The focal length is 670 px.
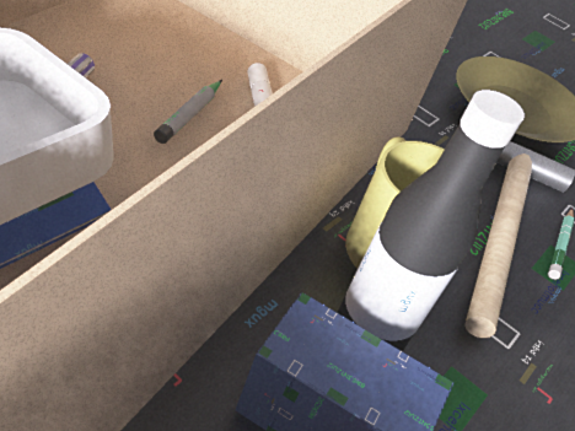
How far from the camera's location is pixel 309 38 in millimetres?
751

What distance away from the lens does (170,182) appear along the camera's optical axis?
29.3 cm

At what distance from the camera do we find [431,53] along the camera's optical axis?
2.079 ft

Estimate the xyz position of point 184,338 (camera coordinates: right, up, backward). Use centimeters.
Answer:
(-6.9, -8.3, -44.4)

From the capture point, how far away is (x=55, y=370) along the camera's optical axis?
0.971 feet

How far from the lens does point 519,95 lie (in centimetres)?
85.7

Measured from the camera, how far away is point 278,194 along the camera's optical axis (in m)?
0.449

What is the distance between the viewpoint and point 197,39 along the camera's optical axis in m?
0.772

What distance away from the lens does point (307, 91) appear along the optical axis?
1.265 feet

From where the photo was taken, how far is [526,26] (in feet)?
3.329

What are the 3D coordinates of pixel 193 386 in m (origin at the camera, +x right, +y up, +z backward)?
(-0.067, -0.121, -0.468)

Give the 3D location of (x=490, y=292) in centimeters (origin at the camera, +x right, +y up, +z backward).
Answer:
(17.3, -6.6, -56.7)
